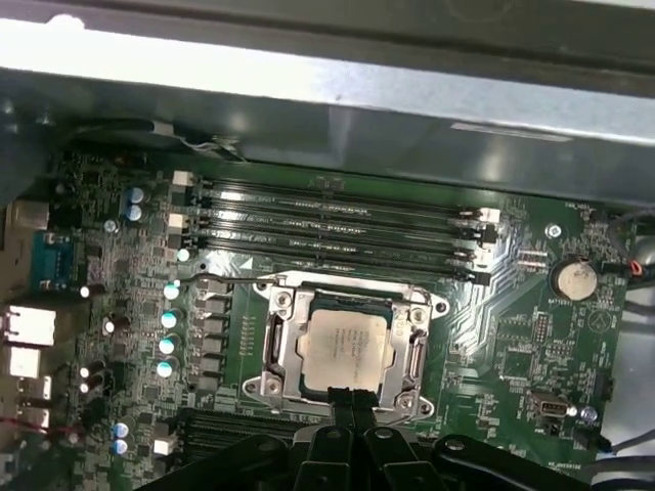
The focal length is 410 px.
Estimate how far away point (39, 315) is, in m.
0.188
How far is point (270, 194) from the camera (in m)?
0.212
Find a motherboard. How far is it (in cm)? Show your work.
Location: (244, 288)
Opposite edges: (84, 319), (619, 319)
Size in pixels = 619 − 84 = 535 px
Physical size ≈ 28.9 cm
Depth = focal length × physical size ÷ size in pixels = 410 × 28.9 ÷ 535 = 22.1 cm
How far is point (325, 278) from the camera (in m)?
0.213
